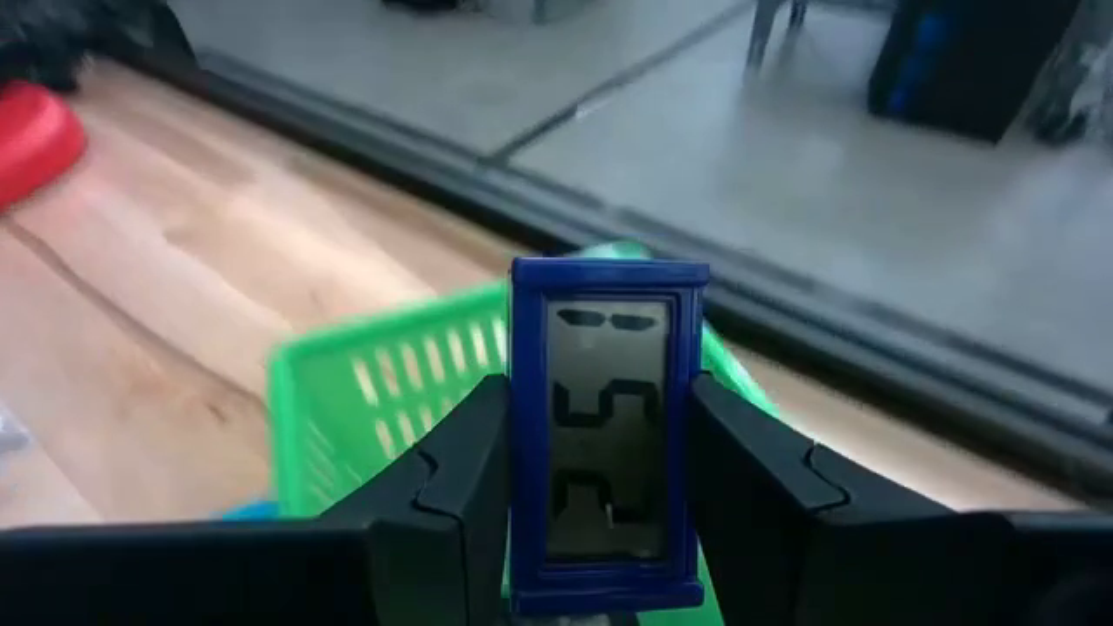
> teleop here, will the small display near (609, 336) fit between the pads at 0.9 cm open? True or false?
False
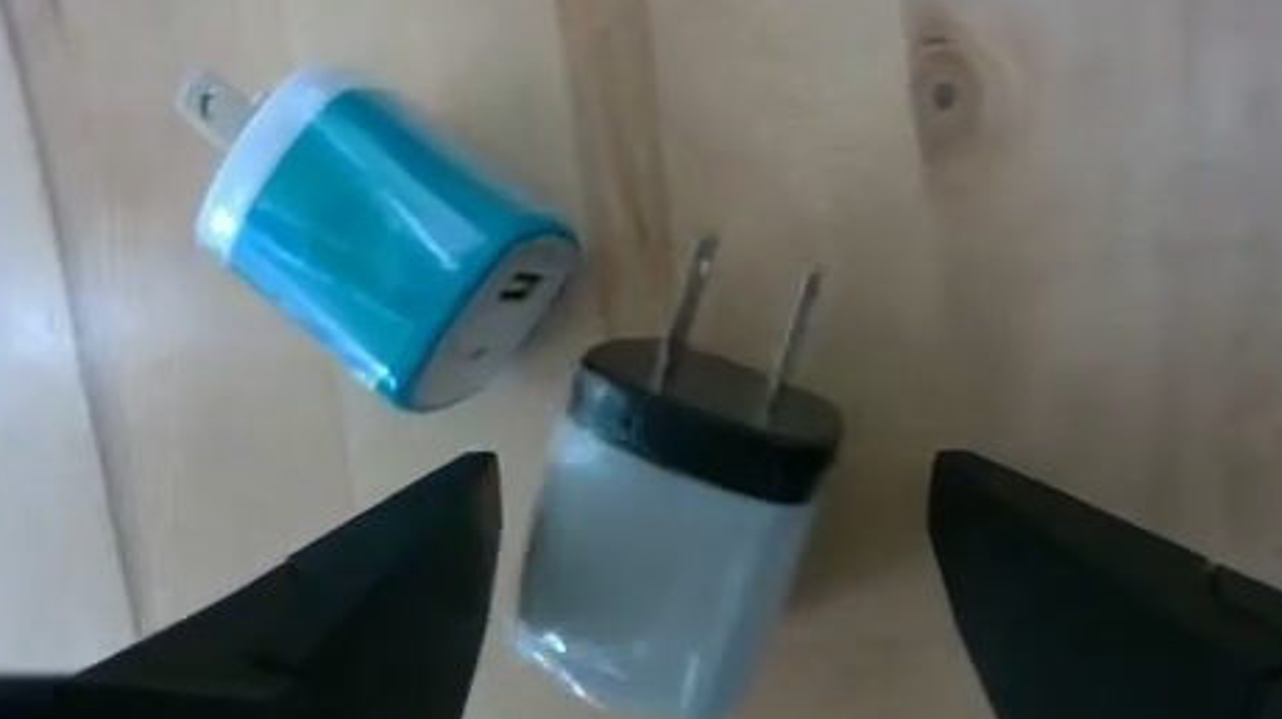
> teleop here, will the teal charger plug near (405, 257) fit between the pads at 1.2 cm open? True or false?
False
